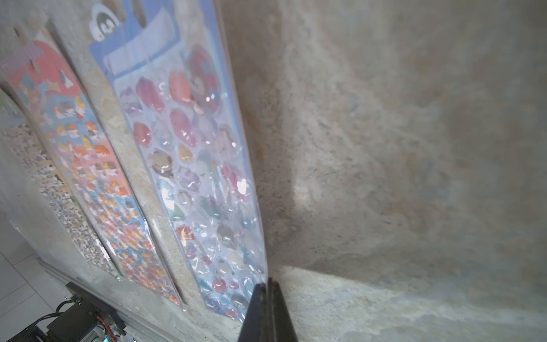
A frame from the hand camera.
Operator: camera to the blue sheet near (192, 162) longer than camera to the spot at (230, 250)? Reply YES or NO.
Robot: NO.
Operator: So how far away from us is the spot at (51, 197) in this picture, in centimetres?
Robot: 23.2 centimetres.
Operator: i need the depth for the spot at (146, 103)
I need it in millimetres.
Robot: 90 millimetres.
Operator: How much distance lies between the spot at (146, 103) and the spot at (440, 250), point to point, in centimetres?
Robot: 13.1 centimetres.
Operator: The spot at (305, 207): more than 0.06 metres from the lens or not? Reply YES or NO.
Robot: YES.
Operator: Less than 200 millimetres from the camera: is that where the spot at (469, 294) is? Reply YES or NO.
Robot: YES.
